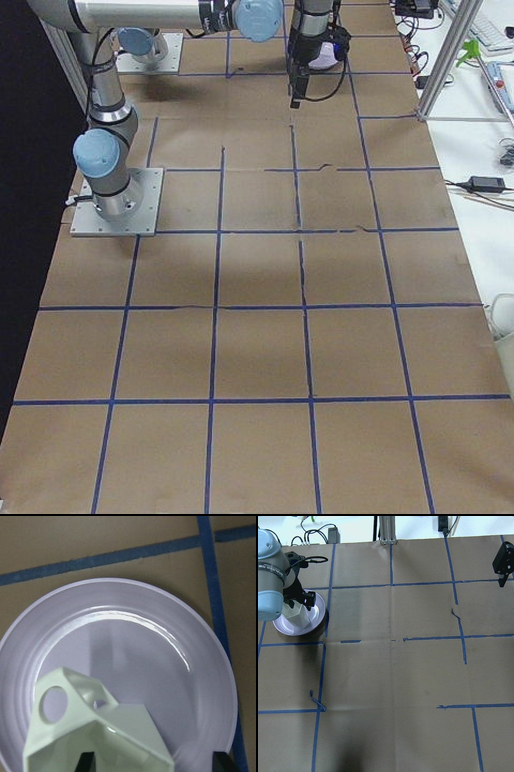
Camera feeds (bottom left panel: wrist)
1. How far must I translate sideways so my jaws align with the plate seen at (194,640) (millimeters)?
34 mm right, roughly.
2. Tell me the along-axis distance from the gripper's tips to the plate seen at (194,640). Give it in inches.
It's 2.6 in.
